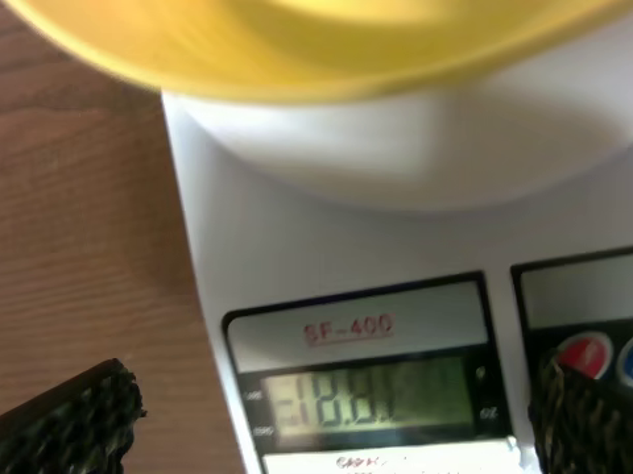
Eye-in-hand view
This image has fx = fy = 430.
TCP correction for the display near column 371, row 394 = 10 mm to the right and 10 mm down
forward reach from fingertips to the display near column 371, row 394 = 8 mm
